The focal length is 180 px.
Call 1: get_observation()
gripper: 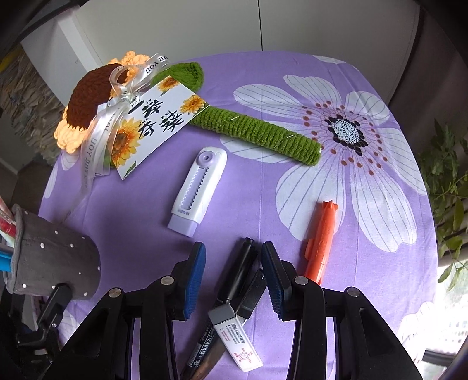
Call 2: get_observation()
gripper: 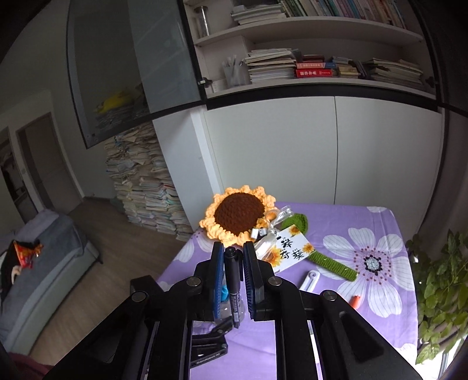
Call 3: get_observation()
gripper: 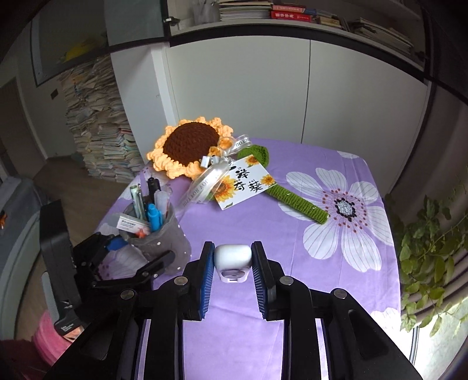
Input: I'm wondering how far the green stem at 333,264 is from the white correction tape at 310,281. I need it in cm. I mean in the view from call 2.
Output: 5.8 centimeters
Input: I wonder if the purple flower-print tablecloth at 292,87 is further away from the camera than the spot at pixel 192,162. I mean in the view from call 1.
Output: yes
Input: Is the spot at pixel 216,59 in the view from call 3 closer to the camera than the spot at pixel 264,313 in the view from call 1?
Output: no
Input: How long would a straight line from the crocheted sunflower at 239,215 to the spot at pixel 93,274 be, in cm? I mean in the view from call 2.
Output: 144.2 centimeters
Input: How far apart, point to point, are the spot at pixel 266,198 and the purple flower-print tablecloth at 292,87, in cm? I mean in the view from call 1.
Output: 15.9 centimeters
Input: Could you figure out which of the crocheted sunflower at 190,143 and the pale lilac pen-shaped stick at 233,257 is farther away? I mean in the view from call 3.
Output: the crocheted sunflower
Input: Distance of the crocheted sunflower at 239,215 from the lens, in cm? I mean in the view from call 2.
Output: 42.6 centimeters
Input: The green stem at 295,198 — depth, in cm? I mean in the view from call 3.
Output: 29.0 centimeters
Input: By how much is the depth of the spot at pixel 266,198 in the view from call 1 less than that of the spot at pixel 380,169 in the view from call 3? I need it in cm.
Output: 45.5 centimeters
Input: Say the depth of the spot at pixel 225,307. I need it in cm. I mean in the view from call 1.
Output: 9.5 centimeters
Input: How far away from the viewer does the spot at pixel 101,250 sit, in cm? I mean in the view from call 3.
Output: 17.8 centimeters
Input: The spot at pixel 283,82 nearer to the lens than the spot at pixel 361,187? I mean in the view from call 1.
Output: no
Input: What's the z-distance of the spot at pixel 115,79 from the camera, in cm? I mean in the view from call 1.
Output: 14.9 centimeters
